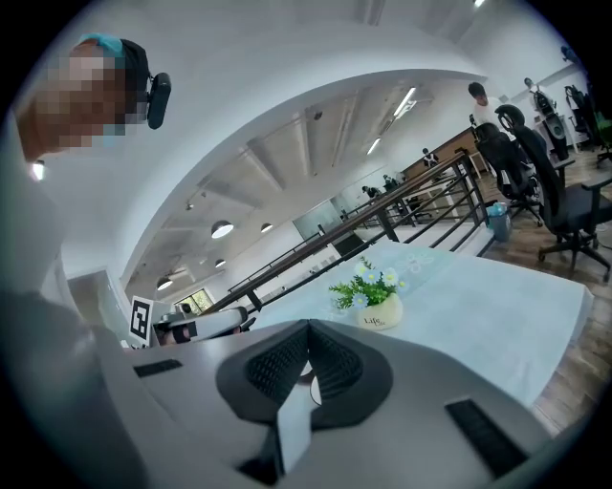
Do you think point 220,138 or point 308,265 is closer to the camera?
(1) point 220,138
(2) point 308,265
1
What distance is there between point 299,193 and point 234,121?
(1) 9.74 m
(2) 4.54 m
2
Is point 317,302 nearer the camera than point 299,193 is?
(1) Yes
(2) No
1
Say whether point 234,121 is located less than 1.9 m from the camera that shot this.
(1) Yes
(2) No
1
